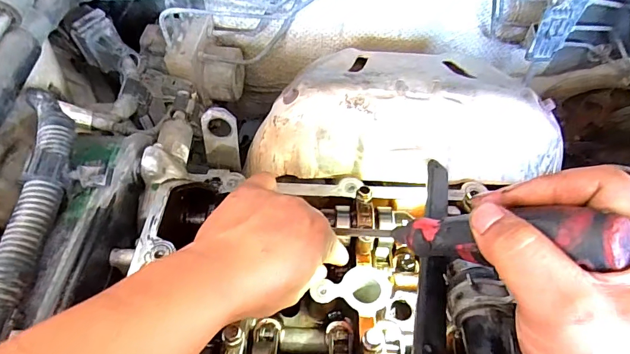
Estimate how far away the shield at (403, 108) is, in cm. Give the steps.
Opposite edges: (260, 124), (563, 140)
True size: about 29.1 cm
Apparent size = sqrt((563 - 260)^2 + (140 - 124)^2) = 303 px
Focal length: about 410 px
Depth = focal length * true size / apparent size = 410 * 29.1 / 303 = 39.4 cm
